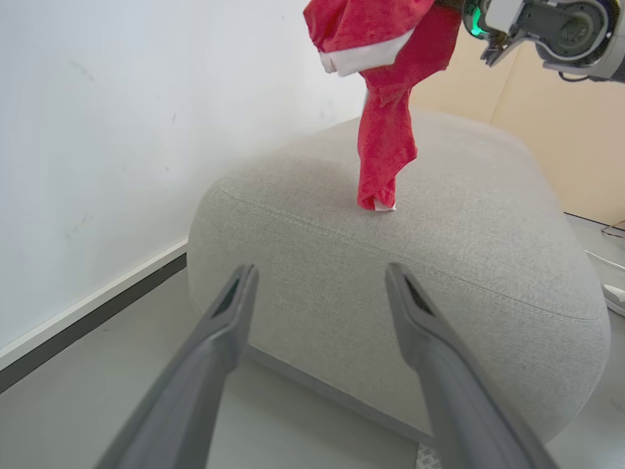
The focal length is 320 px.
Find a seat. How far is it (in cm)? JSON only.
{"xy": [469, 273], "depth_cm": 34.3}
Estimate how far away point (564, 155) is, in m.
1.311
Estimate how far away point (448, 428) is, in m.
0.062
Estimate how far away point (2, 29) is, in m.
0.334
